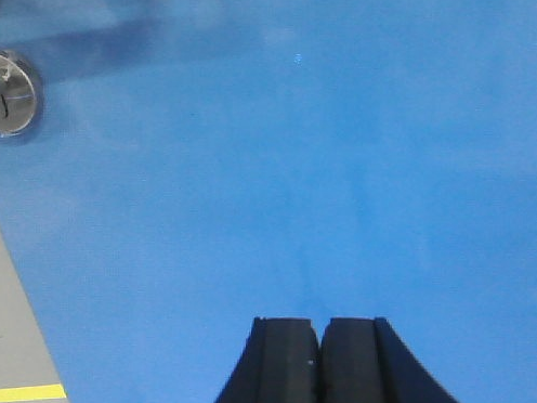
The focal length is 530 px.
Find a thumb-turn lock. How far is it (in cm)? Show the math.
Pixel: (4, 93)
Edge pixels: (7, 53), (7, 135)
Size in pixels = 135 - 53 = 82 px
True size ≈ 5.6 cm
Depth = focal length × true size / size in pixels = 530 × 5.6 / 82 = 36.2 cm
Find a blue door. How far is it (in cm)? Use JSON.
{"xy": [384, 168], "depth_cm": 36.4}
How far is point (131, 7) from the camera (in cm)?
33.1
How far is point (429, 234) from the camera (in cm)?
38.6
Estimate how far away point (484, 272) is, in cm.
39.8
